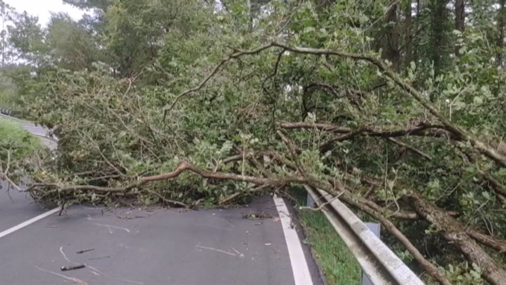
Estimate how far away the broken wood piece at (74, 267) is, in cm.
416.8
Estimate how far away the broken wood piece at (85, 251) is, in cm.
470.7
